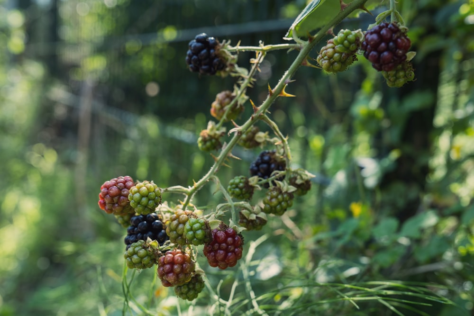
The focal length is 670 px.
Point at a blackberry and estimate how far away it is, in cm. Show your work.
Location: (386, 46)
Edge pixels: (378, 70), (394, 22)
Size in pixels = √((394 - 378)² + (70 - 22)²) = 51 px
Real size ≈ 1.8 cm
Distance = focal length · real size / size in pixels = 670 · 1.8 / 51 = 23.6 cm
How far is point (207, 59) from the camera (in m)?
0.308
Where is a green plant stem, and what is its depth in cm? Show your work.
Location: (242, 87)
Edge pixels: (216, 129), (264, 52)
Size in pixels = √((264 - 216)² + (129 - 52)²) = 91 px
Real size ≈ 4.0 cm
Distance = focal length · real size / size in pixels = 670 · 4.0 / 91 = 29.5 cm
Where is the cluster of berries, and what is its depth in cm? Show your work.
Location: (166, 235)
Edge pixels: (101, 190), (224, 268)
Size in pixels = √((224 - 101)² + (268 - 190)²) = 146 px
Real size ≈ 5.8 cm
Distance = focal length · real size / size in pixels = 670 · 5.8 / 146 = 26.6 cm
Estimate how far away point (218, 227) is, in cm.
26.7
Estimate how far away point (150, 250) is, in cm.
26.7
